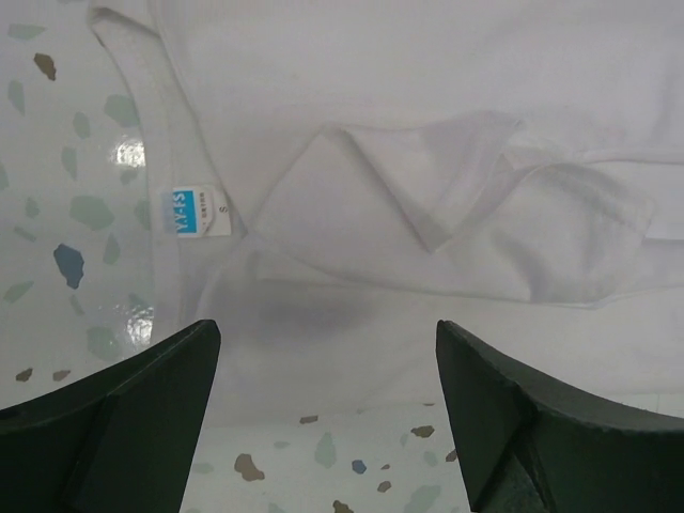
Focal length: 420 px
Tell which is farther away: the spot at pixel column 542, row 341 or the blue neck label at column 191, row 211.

The spot at pixel column 542, row 341 is farther.

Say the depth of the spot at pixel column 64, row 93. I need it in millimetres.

189 mm, roughly.

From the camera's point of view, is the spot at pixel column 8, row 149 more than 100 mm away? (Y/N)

Y

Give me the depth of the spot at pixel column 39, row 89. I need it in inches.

I'd say 7.4 in.

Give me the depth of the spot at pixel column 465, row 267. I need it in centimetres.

I'd estimate 22.9 cm.

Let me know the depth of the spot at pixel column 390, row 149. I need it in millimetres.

Maybe 215 mm.

